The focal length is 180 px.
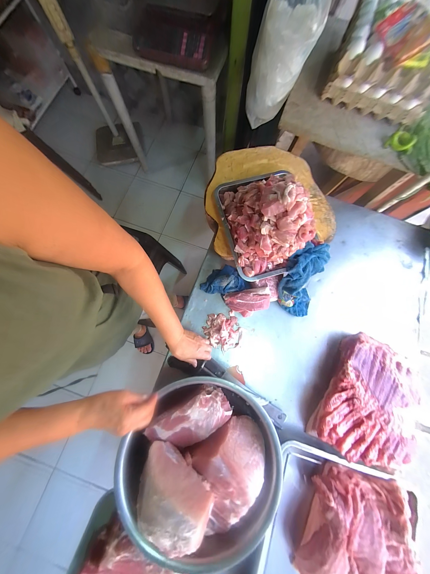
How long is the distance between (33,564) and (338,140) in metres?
2.340

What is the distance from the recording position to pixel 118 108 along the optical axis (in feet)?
3.291

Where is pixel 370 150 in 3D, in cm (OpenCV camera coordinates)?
(48.7, -42.7, 56.8)

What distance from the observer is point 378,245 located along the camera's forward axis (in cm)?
66.6

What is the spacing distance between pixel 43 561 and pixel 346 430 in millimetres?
1676

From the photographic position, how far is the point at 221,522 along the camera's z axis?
1.333 ft

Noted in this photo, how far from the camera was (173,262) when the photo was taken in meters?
1.002

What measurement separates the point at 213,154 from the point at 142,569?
158.0cm

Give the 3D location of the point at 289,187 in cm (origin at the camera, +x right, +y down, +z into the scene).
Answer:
(16.3, -21.8, 39.6)

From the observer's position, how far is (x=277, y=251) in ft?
1.526

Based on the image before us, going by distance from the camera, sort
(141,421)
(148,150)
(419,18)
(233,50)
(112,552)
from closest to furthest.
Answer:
(141,421)
(112,552)
(419,18)
(233,50)
(148,150)

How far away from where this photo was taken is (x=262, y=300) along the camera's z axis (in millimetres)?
557

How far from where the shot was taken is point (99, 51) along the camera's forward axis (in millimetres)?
774

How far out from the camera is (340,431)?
0.495 meters

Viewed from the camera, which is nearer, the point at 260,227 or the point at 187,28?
the point at 260,227

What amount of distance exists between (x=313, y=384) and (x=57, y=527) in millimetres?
1618

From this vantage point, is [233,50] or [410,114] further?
[233,50]

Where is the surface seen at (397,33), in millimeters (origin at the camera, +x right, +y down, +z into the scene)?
(483, -671, 479)

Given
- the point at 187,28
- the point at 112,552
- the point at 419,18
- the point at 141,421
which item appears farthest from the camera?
the point at 187,28

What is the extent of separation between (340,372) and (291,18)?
3.152 feet

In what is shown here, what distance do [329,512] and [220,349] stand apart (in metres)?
0.460

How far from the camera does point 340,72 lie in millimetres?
518
